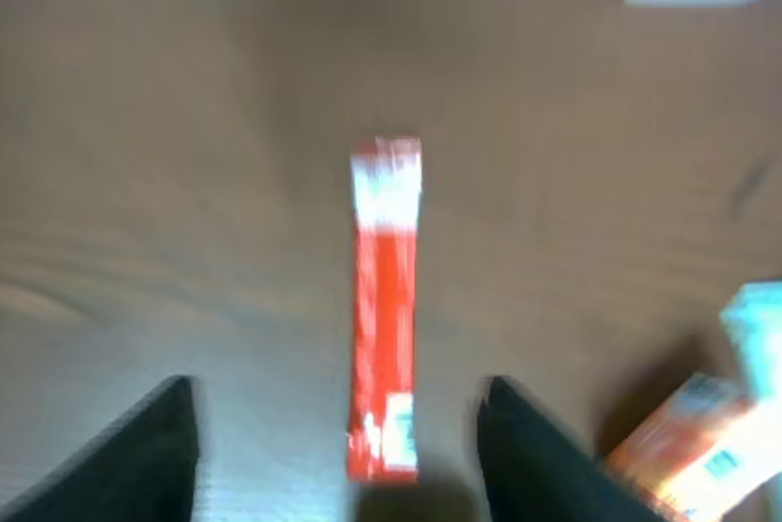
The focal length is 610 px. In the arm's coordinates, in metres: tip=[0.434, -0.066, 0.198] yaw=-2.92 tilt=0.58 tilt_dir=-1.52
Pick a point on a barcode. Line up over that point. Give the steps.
Barcode: pixel (398, 444)
Where the gripper would land: (286, 309)
Error right in the image ≈ 0.057 m
Error up in the image ≈ -0.066 m
Image right, in the arm's axes = (cos(yaw), sin(yaw)) = (cos(-2.92), sin(-2.92)) = (-0.976, -0.220)
Image up, in the arm's axes = (-sin(yaw), cos(yaw)) = (0.220, -0.976)
Move = error right × image right + error up × image up = 0.057 × (-0.976, -0.220) + (-0.066) × (0.220, -0.976) = (-0.070, 0.052) m
Goal = tip + move = (0.434, -0.066) + (-0.070, 0.052) = (0.364, -0.014) m
Distance to move = √((-0.070)² + 0.052²) = 0.087 m
Lined up already (within 0.02 m)? 0.087 ≥ 0.02, so no
